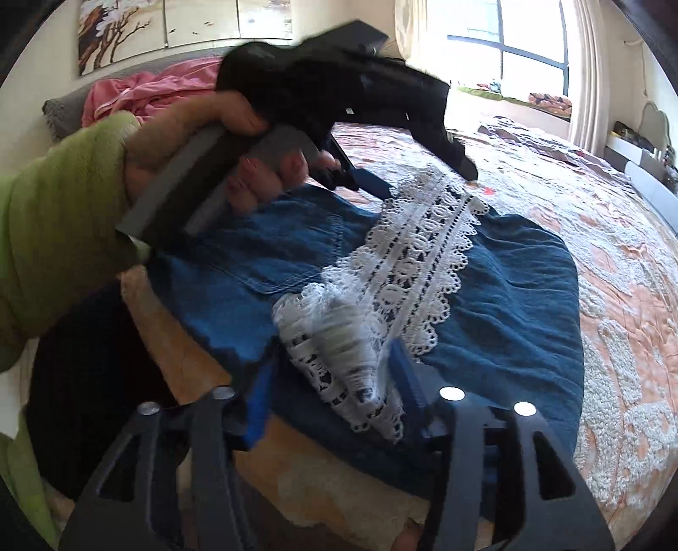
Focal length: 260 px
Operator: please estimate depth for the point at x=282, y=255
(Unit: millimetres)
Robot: Around 182 millimetres.
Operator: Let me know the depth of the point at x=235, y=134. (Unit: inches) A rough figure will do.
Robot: I'd estimate 4 inches.
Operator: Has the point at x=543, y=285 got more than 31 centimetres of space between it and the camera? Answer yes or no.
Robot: No
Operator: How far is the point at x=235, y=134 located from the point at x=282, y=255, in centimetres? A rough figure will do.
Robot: ~9 centimetres
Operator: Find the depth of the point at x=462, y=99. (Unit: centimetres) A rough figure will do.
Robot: Maybe 205 centimetres.
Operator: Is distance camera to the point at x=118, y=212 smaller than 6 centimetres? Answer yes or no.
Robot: No
